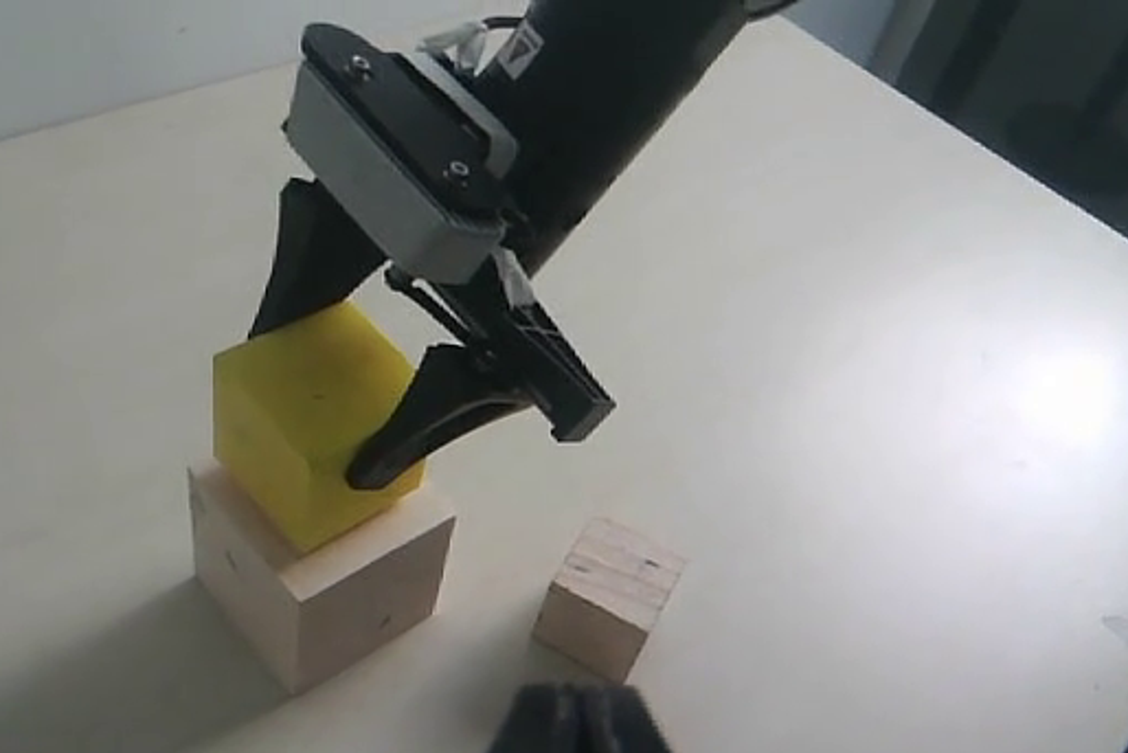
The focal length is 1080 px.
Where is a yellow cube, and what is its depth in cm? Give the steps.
Location: (321, 383)
Edge pixels: (273, 331), (366, 516)
Apparent span = √((366 − 273)² + (516 − 331)²) = 207 px
True span ≈ 7.7 cm
Depth = focal length × true span ÷ apparent span = 1080 × 7.7 ÷ 207 = 40.2 cm
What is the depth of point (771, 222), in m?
0.78
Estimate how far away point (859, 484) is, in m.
0.63
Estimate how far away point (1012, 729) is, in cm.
54.1
